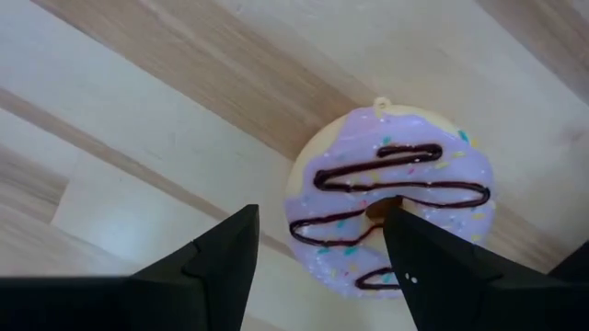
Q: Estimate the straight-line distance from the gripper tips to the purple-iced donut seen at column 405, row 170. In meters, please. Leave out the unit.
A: 0.033
